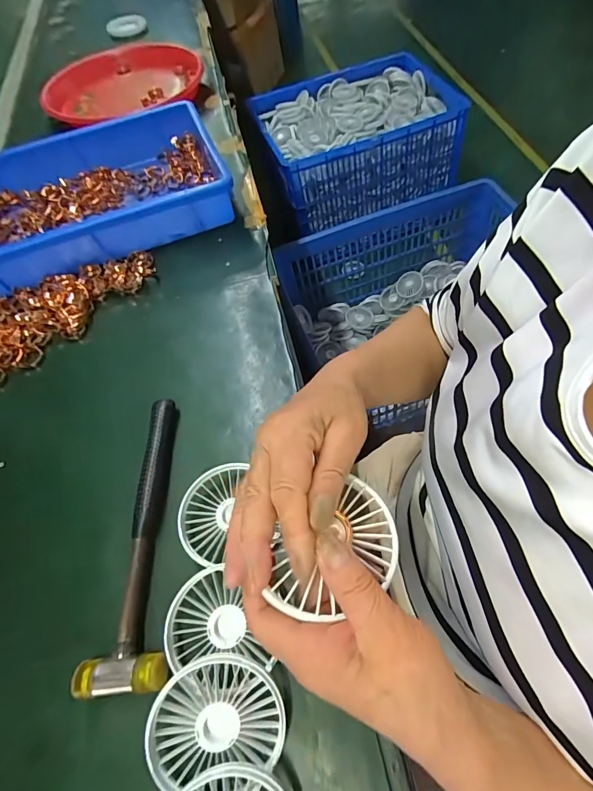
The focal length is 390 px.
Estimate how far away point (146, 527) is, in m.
0.33
